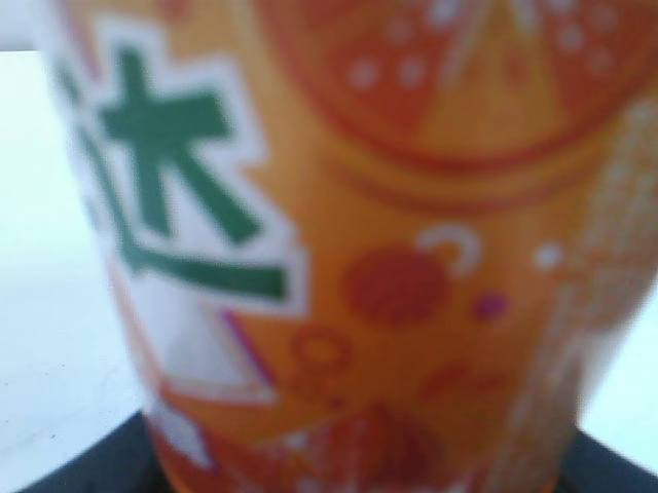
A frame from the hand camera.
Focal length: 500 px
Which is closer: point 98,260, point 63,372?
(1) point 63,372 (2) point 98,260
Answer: (1) point 63,372
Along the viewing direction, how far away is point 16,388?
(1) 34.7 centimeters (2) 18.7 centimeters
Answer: (2) 18.7 centimeters
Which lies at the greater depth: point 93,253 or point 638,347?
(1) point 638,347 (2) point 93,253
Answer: (2) point 93,253
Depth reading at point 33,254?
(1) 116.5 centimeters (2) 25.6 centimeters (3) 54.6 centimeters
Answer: (2) 25.6 centimeters
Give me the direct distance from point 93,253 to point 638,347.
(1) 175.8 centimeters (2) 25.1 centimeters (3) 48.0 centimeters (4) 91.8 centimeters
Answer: (2) 25.1 centimeters
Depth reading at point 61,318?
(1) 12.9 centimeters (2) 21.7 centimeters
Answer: (2) 21.7 centimeters
